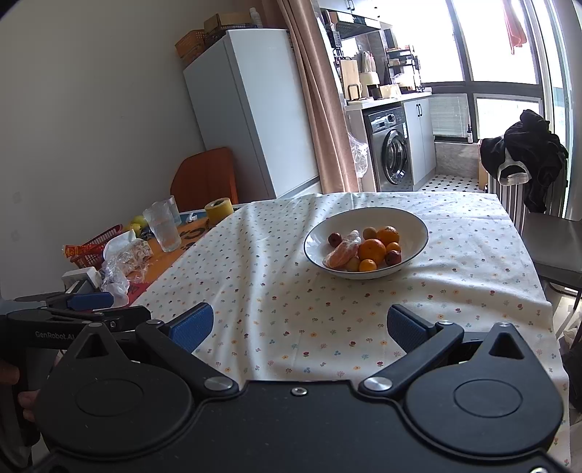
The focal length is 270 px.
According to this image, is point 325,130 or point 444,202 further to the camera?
point 325,130

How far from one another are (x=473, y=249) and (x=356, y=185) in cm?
125.8

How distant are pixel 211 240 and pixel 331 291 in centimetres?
38.5

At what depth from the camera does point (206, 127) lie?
141.8 centimetres

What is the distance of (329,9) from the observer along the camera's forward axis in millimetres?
1395

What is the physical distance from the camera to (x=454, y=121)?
7.814ft

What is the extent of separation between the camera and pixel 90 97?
0.974 m

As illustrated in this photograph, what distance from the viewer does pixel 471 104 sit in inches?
83.00

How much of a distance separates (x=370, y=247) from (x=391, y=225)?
0.114 meters

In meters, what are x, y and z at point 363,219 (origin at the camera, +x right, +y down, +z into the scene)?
(0.126, -0.041, 0.518)

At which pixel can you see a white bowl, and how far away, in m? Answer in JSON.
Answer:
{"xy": [414, 222], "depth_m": 0.444}

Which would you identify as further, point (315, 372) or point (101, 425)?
point (315, 372)

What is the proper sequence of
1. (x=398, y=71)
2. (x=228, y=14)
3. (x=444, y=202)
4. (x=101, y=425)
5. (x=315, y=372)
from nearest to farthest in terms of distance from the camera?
(x=101, y=425)
(x=315, y=372)
(x=444, y=202)
(x=228, y=14)
(x=398, y=71)

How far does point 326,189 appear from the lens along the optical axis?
1.511m

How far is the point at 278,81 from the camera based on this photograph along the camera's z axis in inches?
46.53

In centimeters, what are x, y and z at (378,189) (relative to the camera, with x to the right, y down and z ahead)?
(57.9, -37.7, 191.0)

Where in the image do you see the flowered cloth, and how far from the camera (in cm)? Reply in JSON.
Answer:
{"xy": [276, 291], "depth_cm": 43.0}

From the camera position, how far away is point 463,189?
2.239m

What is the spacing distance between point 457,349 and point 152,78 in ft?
5.717
